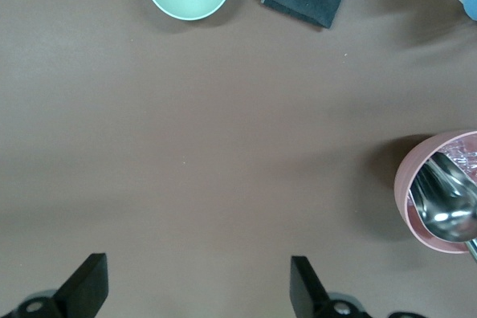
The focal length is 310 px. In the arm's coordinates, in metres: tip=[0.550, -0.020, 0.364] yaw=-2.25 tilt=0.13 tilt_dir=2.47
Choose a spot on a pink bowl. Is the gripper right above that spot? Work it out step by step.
Pink bowl: at (442, 142)
Going straight down, the gripper lands at: (212, 131)
Error right in the picture: about 0.329 m
Error up in the picture: about -0.004 m
Picture right, in the arm's axes = (cos(yaw), sin(yaw)) = (cos(-2.25), sin(-2.25)) = (-0.628, -0.778)
Picture up, in the arm's axes = (-sin(yaw), cos(yaw)) = (0.778, -0.628)
Move = error right * picture right + error up * picture up = 0.329 * (-0.628, -0.778) + (-0.004) * (0.778, -0.628) = (-0.210, -0.253) m
Target = tip + move = (0.550, -0.020) + (-0.210, -0.253) = (0.340, -0.273) m
Distance to move = sqrt((-0.210)^2 + (-0.253)^2) = 0.329 m
Lined up (within 0.02 m)? 0.329 >= 0.02, so no
